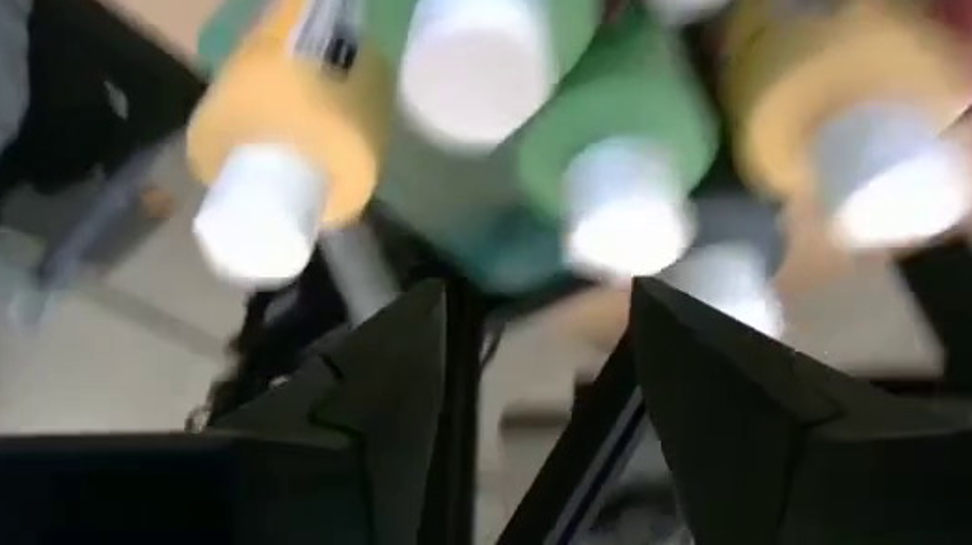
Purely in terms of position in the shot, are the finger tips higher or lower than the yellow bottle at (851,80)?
Lower

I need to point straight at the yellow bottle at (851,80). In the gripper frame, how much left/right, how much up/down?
Right: 2.7 inches, up: 1.4 inches

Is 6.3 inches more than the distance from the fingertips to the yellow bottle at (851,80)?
Yes

